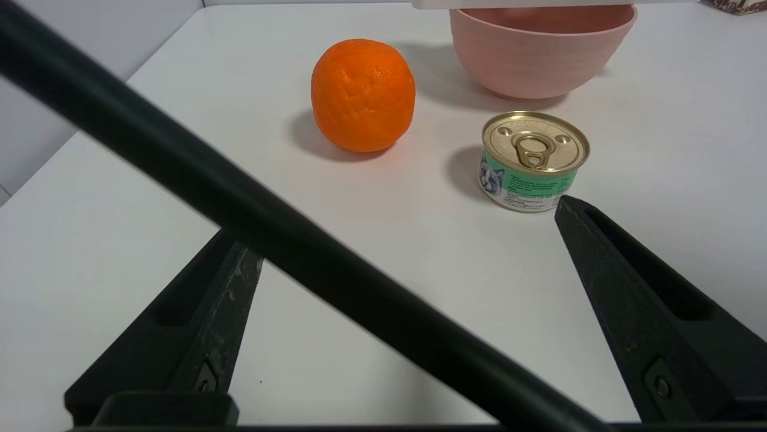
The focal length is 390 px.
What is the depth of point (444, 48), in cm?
43.2
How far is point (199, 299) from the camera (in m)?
0.080
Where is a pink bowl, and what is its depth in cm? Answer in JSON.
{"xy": [531, 50], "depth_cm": 27.7}
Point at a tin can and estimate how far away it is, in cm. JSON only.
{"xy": [536, 152], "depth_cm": 23.7}
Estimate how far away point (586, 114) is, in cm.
32.9
